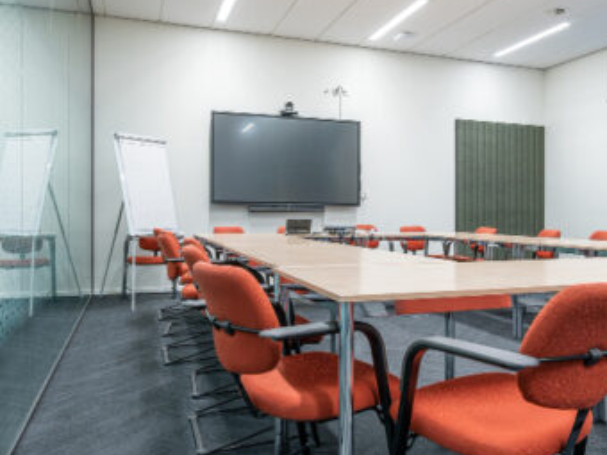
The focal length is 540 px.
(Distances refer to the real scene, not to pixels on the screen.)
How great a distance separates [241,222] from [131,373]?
3.89 m

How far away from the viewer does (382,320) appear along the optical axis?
16.1ft

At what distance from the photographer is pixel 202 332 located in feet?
14.9

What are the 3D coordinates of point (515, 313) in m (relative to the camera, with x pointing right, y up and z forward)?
(1.73, -0.69, 4.32)

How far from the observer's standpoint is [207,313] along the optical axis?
1823mm

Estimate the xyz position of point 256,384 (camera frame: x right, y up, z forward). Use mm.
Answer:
(-133, -465, 1707)

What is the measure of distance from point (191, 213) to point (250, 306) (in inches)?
224

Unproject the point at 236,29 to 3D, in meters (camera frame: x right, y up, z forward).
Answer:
(-0.86, 2.61, 7.05)

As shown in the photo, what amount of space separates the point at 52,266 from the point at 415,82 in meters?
5.89

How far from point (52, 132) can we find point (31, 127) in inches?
26.9

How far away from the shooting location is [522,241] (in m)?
4.52

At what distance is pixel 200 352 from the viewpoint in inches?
154

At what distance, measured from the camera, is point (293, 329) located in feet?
4.91

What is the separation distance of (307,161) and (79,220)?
3.13 m

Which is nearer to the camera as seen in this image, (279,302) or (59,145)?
(279,302)

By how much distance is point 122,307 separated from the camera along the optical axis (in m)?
5.86

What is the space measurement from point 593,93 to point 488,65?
164 centimetres

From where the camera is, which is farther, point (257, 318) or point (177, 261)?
point (177, 261)

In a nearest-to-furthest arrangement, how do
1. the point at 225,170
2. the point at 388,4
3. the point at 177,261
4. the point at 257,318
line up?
the point at 257,318
the point at 177,261
the point at 388,4
the point at 225,170

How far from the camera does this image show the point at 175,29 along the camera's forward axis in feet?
22.7

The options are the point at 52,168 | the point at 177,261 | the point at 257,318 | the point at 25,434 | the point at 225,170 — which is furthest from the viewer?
the point at 225,170

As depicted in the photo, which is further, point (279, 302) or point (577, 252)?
point (577, 252)

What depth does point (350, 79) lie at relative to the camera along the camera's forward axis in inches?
298
